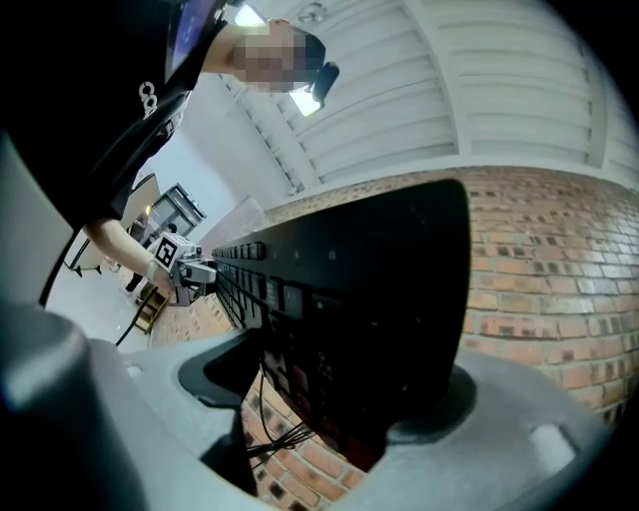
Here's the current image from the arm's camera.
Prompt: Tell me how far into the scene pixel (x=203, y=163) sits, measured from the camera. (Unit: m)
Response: 3.62 m

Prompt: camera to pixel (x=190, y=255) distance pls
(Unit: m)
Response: 0.27 m

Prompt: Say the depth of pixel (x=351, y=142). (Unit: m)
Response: 1.31 m

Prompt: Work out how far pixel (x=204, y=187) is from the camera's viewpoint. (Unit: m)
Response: 4.07 m

